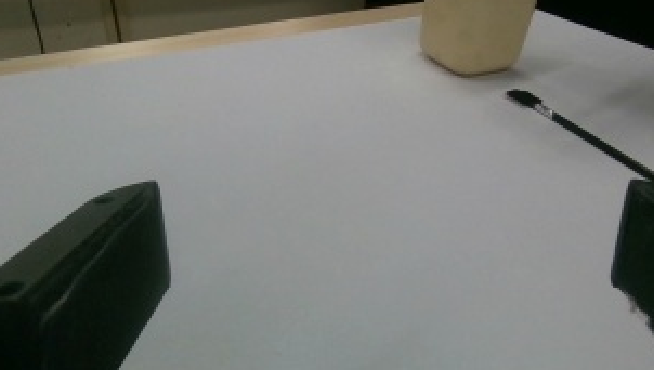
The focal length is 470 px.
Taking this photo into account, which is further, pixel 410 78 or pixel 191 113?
pixel 410 78

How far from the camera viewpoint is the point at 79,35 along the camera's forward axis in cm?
139.6

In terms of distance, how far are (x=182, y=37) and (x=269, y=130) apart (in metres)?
0.258

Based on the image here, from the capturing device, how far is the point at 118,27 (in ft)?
4.791

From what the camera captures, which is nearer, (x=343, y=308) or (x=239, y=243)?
(x=343, y=308)

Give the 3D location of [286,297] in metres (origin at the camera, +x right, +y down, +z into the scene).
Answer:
(-0.018, 0.052, 0.222)

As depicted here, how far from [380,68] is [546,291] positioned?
0.915 ft

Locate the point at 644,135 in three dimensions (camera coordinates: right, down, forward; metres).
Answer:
(0.261, -0.041, 0.374)

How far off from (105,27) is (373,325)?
1509 mm

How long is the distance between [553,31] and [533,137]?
0.982ft

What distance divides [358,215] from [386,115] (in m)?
0.128

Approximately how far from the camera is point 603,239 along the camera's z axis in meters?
0.269

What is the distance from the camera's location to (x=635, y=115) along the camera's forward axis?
402mm

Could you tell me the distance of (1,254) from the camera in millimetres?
233

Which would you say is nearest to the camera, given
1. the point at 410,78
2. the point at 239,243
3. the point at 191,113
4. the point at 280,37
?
the point at 239,243

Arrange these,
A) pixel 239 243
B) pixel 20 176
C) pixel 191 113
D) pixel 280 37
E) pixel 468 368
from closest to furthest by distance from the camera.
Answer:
pixel 468 368 → pixel 239 243 → pixel 20 176 → pixel 191 113 → pixel 280 37

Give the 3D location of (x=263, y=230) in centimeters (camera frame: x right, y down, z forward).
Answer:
(-3.4, 2.4, 25.7)

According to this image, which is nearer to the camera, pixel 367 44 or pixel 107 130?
pixel 107 130

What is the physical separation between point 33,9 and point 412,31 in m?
1.205

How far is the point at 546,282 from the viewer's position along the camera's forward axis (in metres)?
0.239

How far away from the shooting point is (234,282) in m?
0.227

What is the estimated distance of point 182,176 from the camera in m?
0.292

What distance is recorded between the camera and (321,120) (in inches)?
14.16
